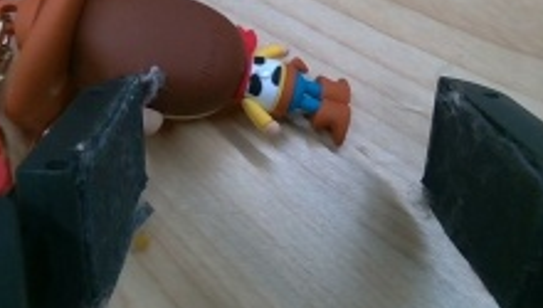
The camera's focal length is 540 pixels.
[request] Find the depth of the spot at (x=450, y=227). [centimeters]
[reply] Roughly 10.6 centimeters from the viewpoint.
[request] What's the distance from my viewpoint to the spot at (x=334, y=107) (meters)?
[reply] Approximately 0.118 meters.
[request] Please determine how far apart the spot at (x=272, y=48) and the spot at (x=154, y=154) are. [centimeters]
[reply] Estimated: 3.5 centimeters.
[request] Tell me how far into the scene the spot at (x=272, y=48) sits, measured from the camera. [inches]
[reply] 4.7 inches.
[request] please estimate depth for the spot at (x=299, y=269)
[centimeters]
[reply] It's about 10.9 centimeters away.
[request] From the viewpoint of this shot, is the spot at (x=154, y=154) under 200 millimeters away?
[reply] yes
